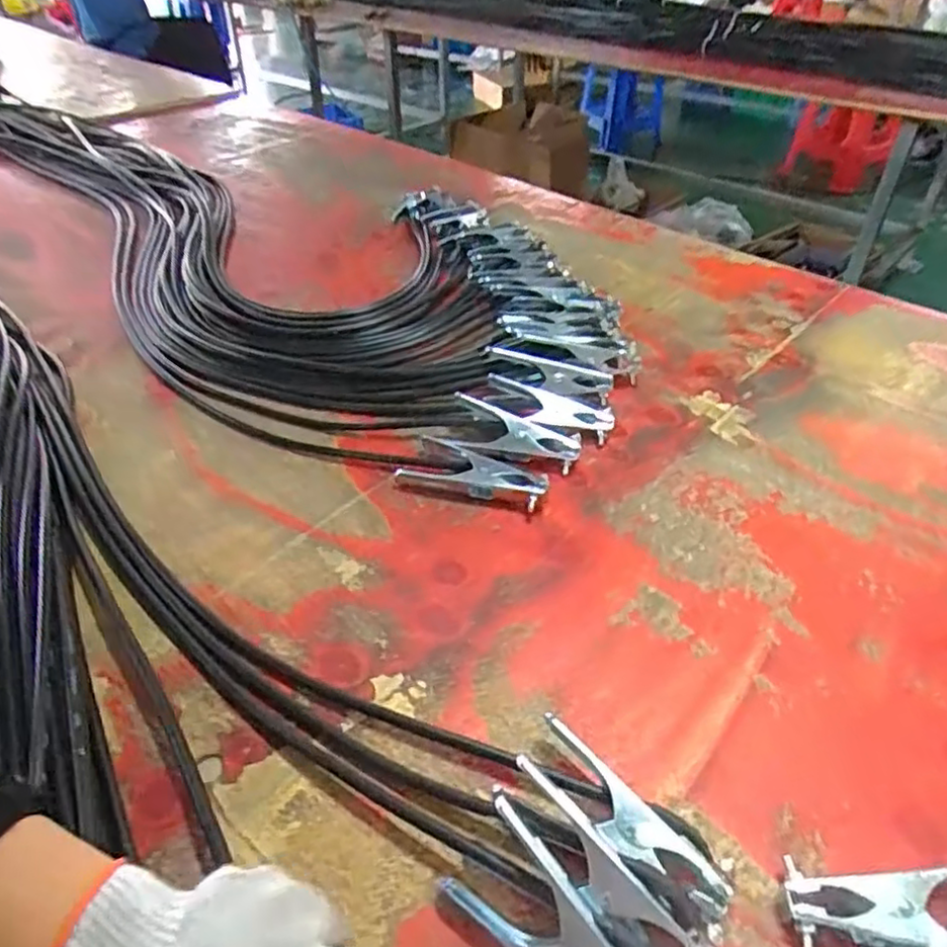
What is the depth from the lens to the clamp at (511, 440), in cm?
68.4
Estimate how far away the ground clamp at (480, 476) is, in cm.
65.3
